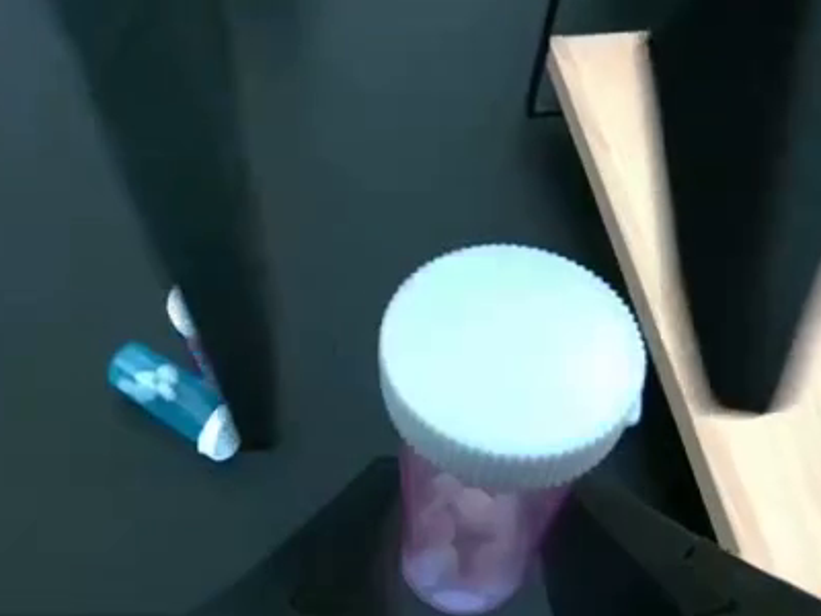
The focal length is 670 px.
If a flashlight at the white ribbed cap located at (x=510, y=335) were aimed straight at the blue bottle located at (x=173, y=393), which way across the photo would its beam point, left or right? Left
Which direction, left or right as seen in the image, should the blue bottle located at (x=173, y=393) be nudged to get it farther from the white ribbed cap located at (x=510, y=335)? Left
